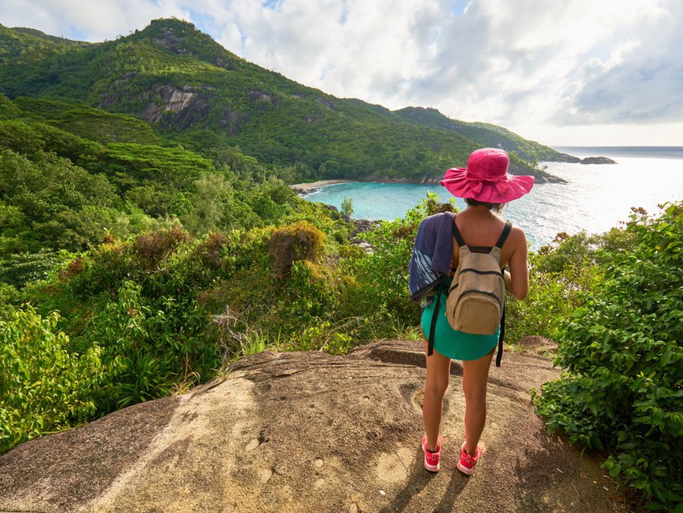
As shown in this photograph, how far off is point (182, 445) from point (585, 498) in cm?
290

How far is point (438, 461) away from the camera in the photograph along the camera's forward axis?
2.39 meters

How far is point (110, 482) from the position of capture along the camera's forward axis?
2.23 meters

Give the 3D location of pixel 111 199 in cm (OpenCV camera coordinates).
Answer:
(-1820, -452, 2588)

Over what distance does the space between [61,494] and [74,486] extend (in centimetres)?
7

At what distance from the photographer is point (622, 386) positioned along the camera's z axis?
6.60 feet

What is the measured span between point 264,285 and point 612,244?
14.3 metres

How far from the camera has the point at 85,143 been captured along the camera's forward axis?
3626cm

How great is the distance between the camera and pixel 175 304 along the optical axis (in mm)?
7190

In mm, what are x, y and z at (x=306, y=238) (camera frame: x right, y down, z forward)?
(-816, -409, 7494)

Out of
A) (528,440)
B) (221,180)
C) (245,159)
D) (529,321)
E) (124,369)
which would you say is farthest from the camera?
(245,159)

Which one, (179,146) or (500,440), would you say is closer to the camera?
(500,440)

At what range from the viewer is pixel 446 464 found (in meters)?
2.41

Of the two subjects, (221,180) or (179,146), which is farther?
(179,146)

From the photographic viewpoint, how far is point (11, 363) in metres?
3.13

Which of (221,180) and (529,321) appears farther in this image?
(221,180)

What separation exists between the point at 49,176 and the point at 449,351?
102 ft

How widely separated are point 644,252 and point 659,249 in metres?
0.13

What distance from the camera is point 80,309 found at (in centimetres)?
771

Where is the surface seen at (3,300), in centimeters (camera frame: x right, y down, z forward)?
(-1126, 148, 1092)

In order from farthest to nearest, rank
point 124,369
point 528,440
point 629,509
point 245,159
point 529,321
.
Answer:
1. point 245,159
2. point 529,321
3. point 124,369
4. point 528,440
5. point 629,509

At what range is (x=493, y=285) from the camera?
5.50ft

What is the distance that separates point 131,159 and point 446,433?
43.1m
